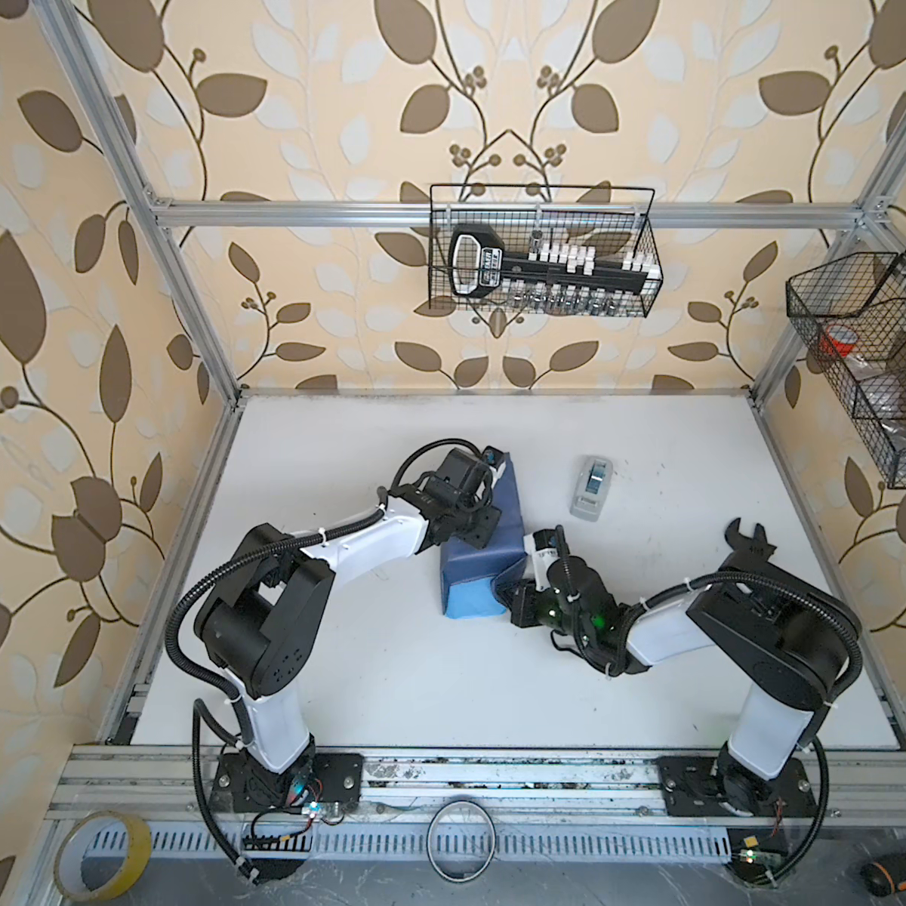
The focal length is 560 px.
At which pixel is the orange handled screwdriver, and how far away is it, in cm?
(891, 872), 66.6 cm
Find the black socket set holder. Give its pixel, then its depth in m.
(551, 274), 0.846 m
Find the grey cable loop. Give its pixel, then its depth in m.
(429, 832), 0.720 m
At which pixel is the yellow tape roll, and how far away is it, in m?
(101, 855), 0.713 m
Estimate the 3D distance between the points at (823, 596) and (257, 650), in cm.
51.0
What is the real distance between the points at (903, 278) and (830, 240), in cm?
19.5
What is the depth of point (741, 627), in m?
0.49
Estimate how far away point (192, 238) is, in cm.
99.0
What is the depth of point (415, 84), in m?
0.80
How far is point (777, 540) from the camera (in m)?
0.98
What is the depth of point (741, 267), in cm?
103.0
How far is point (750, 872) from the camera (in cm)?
70.4
